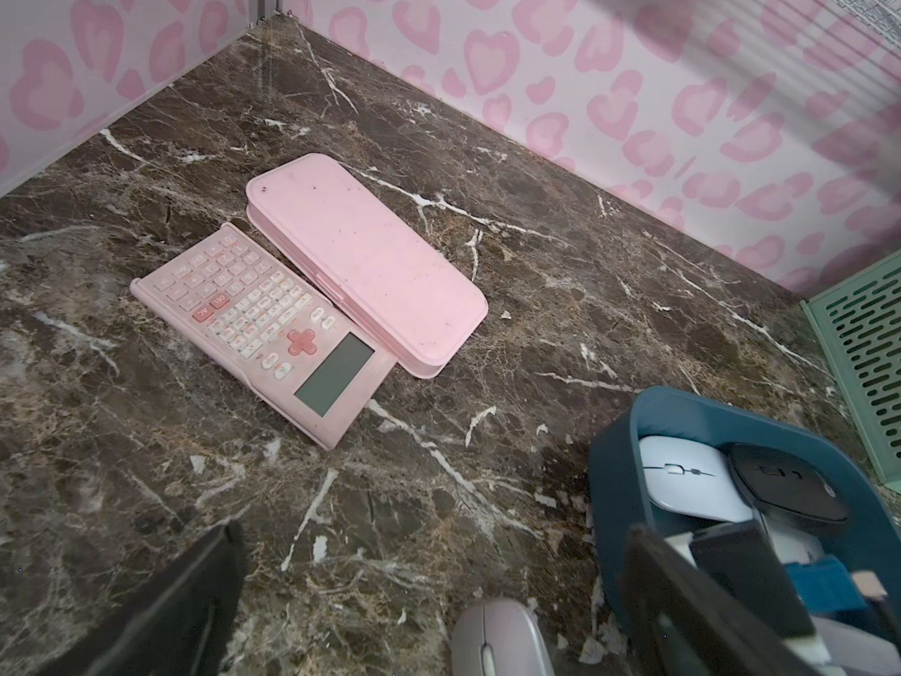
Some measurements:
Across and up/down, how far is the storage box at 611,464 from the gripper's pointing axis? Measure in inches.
The in-plane displacement from the gripper axis to the storage box at 611,464 amounts to 4.9 inches to the right and 4.7 inches down.

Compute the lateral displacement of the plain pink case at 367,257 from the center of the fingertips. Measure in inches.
Something like 1.9 inches to the left.

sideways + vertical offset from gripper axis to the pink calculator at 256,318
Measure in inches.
You'd move 4.6 inches to the left and 1.2 inches down.

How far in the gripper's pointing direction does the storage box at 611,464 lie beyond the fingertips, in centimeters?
The storage box at 611,464 is 14.0 centimeters ahead.

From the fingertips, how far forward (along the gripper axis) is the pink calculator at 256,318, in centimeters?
Looks like 17.4 centimeters.

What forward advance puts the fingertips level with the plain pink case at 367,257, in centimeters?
Still 23.2 centimeters.

